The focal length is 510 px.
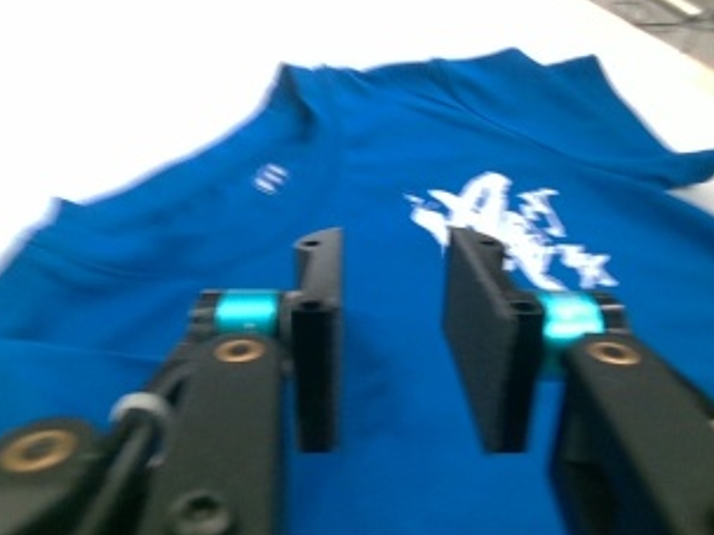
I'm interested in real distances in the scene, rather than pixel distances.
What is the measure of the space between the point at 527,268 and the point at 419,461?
10.2cm

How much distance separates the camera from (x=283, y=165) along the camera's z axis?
0.223 m

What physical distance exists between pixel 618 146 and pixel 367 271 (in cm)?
18.1

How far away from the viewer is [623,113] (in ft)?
1.004

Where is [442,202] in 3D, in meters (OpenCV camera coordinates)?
(0.040, -0.030, 0.236)

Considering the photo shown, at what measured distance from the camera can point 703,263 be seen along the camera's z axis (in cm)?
25.2

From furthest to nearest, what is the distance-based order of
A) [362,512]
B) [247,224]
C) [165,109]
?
[165,109] → [247,224] → [362,512]

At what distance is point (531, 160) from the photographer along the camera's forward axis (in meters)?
0.268

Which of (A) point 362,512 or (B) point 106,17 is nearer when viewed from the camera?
(A) point 362,512

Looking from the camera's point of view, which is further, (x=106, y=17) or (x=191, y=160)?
(x=106, y=17)

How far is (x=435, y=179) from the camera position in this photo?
245 millimetres

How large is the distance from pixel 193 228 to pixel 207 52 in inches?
4.87

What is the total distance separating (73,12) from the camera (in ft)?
0.861

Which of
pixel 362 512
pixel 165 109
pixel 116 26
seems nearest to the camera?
pixel 362 512

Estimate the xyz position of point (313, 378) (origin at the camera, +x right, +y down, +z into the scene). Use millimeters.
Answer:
(-7, 19, 87)

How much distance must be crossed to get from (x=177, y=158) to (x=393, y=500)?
161 millimetres

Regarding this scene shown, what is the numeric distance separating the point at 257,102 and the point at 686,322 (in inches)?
8.83

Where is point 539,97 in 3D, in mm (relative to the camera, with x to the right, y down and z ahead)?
(107, -100, 301)

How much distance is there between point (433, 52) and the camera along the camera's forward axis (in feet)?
1.036

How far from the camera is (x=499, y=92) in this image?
296 mm

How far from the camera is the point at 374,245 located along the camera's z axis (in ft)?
0.697

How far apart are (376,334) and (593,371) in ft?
0.394

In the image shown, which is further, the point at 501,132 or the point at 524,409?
the point at 501,132
